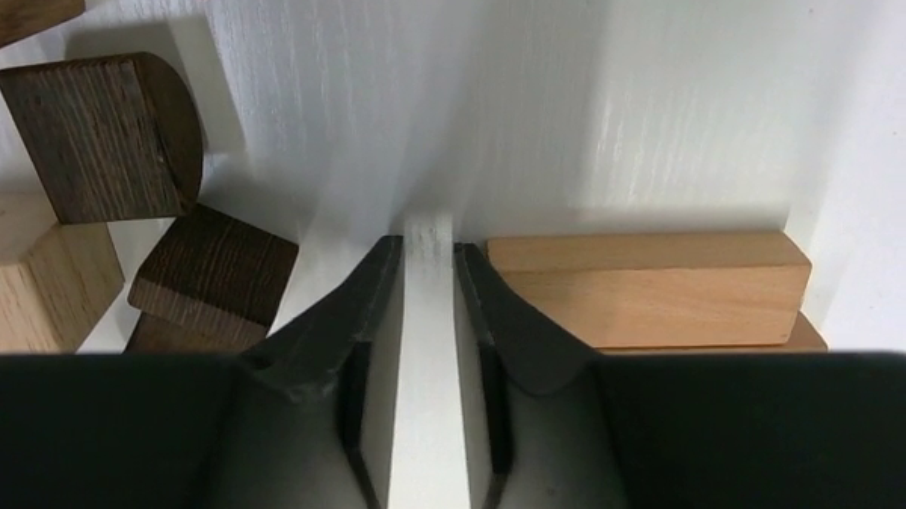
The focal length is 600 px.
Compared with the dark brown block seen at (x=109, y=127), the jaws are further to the right in the image.
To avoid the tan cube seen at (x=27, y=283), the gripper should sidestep right.
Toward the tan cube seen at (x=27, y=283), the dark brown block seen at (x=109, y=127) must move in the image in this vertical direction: down.
